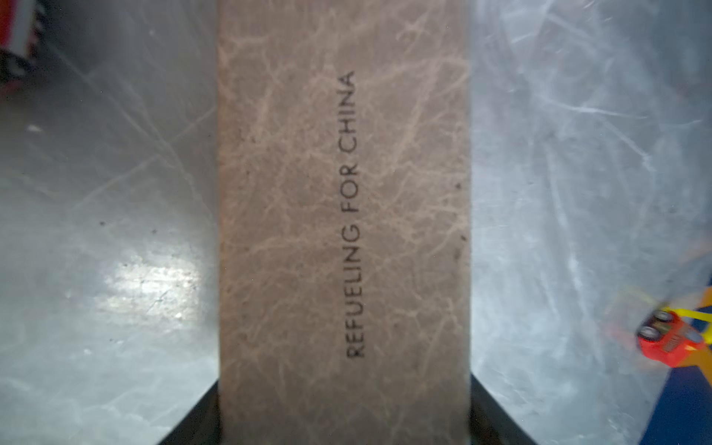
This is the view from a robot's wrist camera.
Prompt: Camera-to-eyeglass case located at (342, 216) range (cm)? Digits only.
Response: 6.5

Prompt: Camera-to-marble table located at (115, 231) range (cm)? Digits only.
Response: 9.2

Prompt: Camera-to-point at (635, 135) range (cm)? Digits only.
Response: 18.9

